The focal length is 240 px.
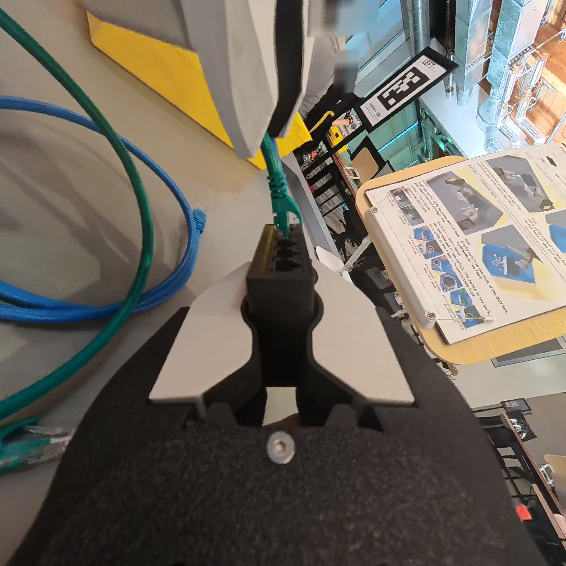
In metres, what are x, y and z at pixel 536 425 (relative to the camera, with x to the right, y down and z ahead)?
(4.390, 2.472, 4.109)

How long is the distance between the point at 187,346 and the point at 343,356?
50mm

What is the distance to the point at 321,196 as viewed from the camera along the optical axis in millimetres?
4420

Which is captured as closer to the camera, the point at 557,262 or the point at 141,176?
the point at 141,176

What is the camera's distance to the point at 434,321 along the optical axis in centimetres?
33.5

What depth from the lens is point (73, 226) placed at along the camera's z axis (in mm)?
140

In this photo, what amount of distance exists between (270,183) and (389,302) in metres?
1.648

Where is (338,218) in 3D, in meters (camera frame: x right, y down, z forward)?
(1.152, -1.322, 4.897)

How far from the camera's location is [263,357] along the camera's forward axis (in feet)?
0.316

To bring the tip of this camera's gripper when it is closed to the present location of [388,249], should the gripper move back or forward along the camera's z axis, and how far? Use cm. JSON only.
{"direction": "forward", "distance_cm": 23.9}

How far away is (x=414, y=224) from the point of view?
0.399 metres

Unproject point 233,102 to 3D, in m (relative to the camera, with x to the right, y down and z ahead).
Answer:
(-0.015, -0.055, 0.073)

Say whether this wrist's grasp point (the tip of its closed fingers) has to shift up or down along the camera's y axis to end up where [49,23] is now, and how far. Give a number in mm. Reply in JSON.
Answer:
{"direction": "up", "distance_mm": 205}

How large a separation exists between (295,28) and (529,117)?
20.267 ft

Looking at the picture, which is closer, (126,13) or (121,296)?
(126,13)

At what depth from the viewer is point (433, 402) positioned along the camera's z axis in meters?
0.062

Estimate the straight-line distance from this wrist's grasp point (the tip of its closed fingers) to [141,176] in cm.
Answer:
15.5

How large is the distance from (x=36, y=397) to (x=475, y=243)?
0.506m

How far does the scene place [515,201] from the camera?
403 mm

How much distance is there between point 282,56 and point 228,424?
13.2 centimetres

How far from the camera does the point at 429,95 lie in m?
4.850

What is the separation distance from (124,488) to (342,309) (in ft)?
0.252

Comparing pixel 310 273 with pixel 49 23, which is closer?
pixel 310 273

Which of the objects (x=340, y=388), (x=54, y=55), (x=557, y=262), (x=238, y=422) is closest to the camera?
(x=340, y=388)

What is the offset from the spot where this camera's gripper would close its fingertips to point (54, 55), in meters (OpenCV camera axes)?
(-0.177, -0.168, 0.042)

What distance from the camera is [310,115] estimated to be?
48.69 inches

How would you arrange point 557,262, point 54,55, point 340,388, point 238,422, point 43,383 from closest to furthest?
1. point 340,388
2. point 43,383
3. point 238,422
4. point 54,55
5. point 557,262
